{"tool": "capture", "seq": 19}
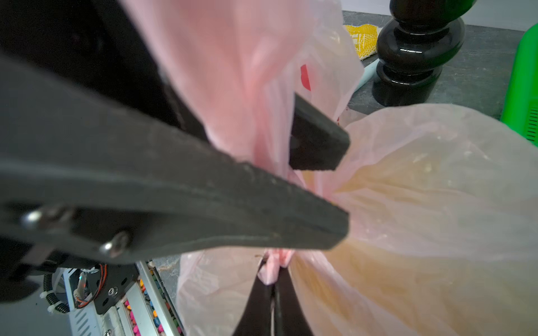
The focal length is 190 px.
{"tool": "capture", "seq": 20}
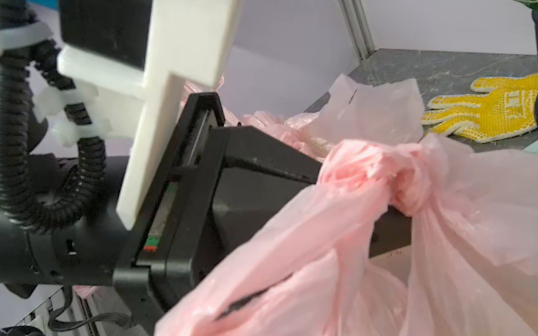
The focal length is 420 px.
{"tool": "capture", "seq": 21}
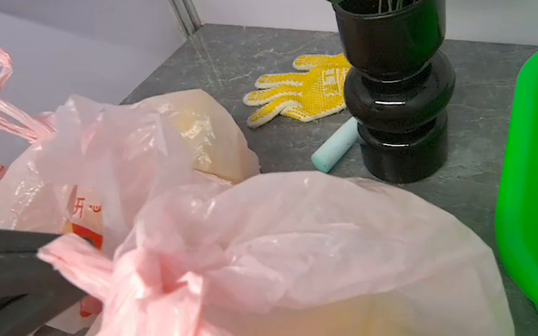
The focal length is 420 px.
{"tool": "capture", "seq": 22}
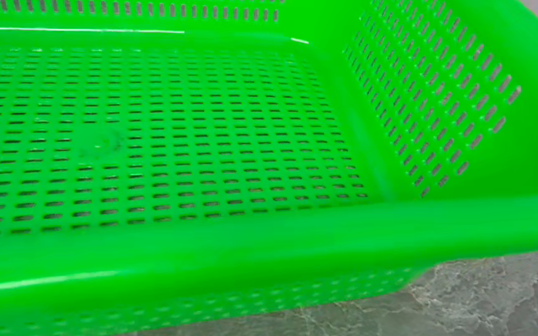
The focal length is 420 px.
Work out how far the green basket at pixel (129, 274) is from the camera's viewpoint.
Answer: 8.3 cm
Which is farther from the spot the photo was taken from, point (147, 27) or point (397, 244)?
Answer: point (147, 27)
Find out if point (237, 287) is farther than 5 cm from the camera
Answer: yep
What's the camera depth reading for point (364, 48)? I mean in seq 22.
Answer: 26.3 cm
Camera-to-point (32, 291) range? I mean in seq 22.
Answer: 7.8 cm
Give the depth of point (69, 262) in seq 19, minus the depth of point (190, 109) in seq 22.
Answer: 3.8 cm
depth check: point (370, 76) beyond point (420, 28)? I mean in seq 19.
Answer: yep
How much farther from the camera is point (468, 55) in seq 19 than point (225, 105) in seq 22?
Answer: 9.0 cm
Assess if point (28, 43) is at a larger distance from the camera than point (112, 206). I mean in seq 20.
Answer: nope
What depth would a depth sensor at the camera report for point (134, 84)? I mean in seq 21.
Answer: 82.0 cm
